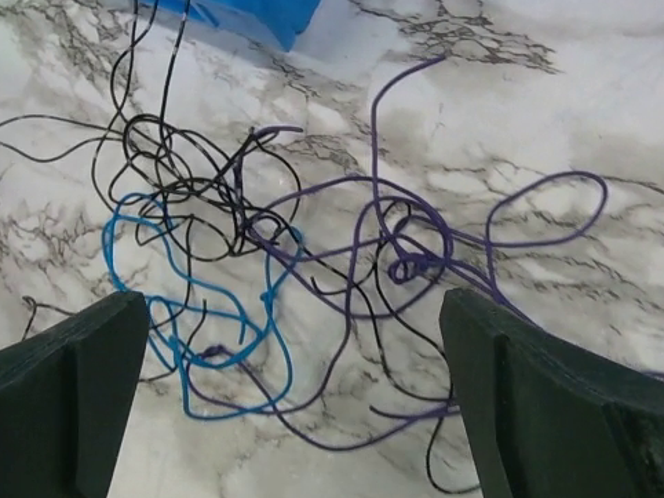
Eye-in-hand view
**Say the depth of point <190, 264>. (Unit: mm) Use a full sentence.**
The camera is separated from point <190, 264> by 258mm.

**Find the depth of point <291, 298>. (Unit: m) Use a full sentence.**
The distance from the camera to point <291, 298> is 0.242m.

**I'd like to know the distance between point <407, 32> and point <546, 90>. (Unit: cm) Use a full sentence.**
A straight line from point <407, 32> to point <546, 90> would be 6.7cm long.

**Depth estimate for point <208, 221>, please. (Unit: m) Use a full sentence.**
The z-distance from the camera to point <208, 221> is 0.259m.

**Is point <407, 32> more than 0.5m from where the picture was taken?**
no

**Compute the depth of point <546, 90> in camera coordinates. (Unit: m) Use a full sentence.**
The camera sees point <546, 90> at a depth of 0.222m.

